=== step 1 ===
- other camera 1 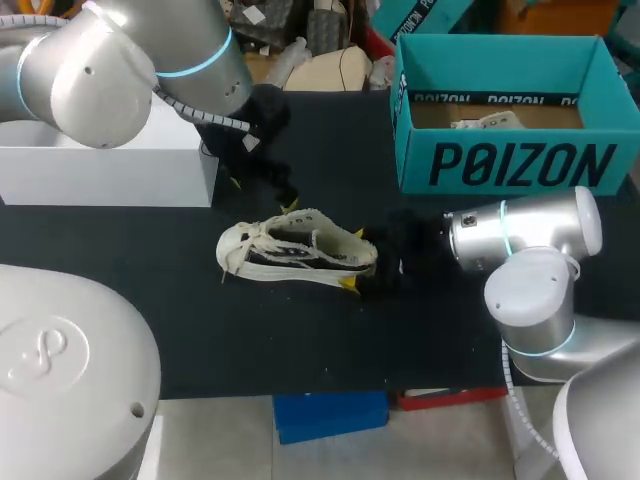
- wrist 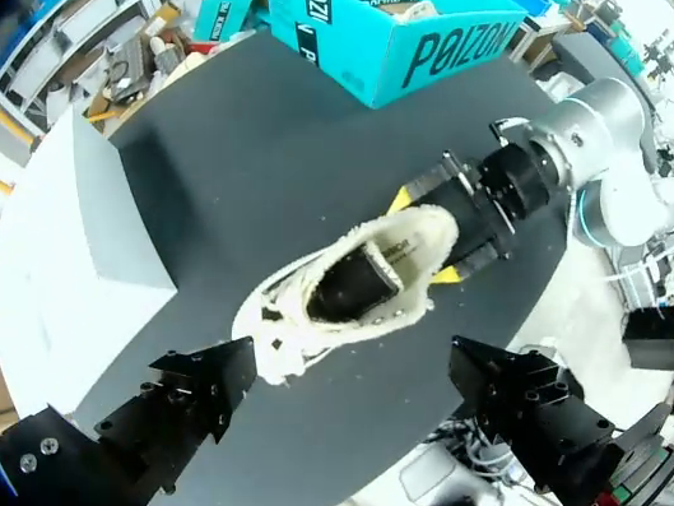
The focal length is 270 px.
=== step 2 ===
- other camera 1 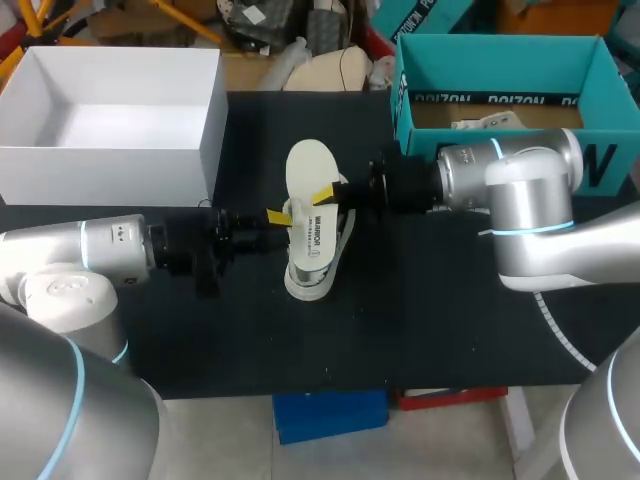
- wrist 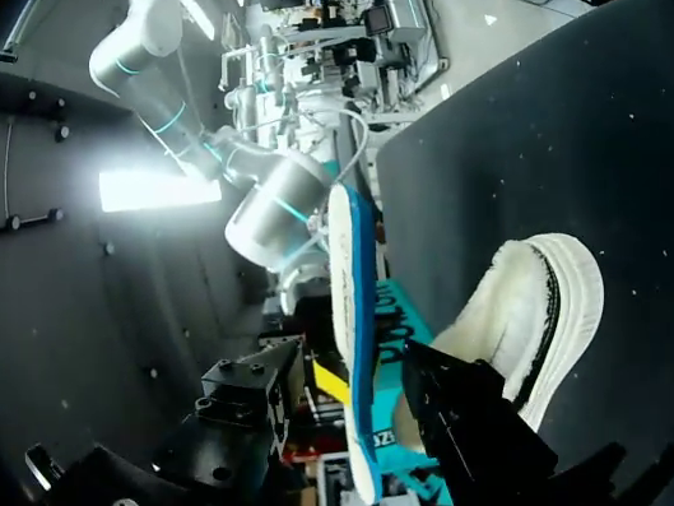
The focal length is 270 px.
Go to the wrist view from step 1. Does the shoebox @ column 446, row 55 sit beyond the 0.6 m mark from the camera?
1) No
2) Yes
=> 1) No
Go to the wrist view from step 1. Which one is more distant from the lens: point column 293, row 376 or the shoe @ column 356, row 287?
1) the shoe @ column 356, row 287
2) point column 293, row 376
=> 2) point column 293, row 376
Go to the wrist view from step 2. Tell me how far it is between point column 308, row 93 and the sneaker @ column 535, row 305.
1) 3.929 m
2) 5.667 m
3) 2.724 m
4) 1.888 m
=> 1) 3.929 m
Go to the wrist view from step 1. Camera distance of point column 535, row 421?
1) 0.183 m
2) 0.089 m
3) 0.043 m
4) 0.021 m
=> 3) 0.043 m
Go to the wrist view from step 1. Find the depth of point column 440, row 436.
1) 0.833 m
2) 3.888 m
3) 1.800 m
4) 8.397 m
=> 1) 0.833 m
